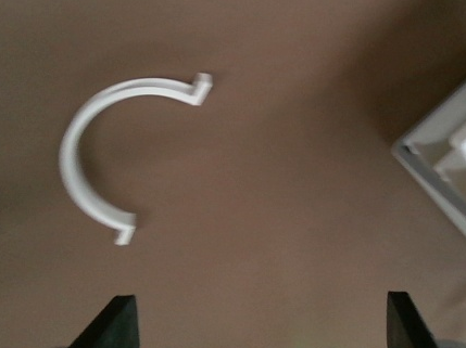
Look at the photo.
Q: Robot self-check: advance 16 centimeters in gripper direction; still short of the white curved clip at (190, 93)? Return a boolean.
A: True
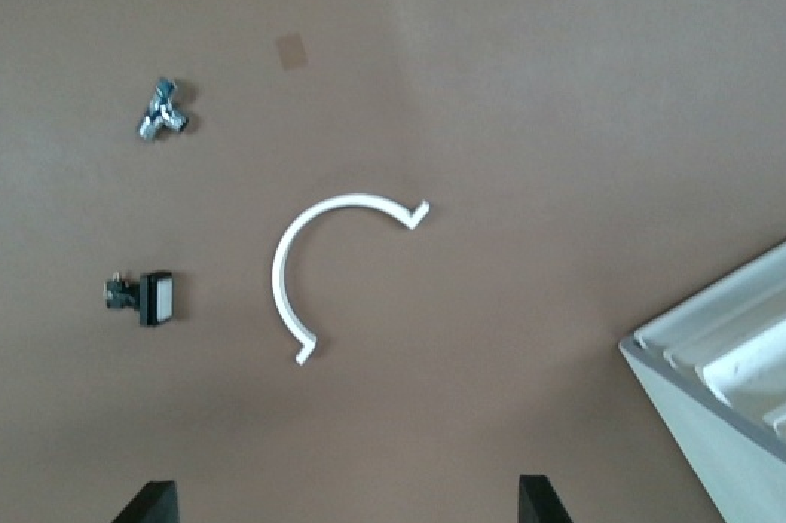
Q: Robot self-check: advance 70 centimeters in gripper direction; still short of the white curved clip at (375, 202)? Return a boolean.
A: False
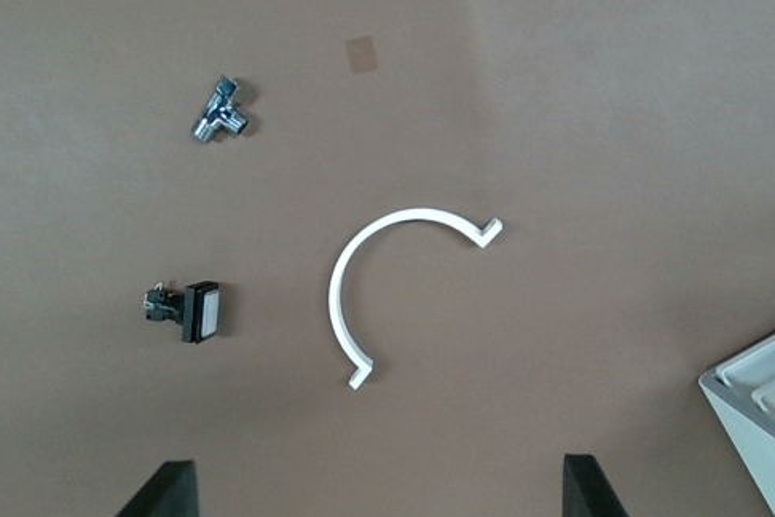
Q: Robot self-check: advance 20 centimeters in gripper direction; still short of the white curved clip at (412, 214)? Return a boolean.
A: True
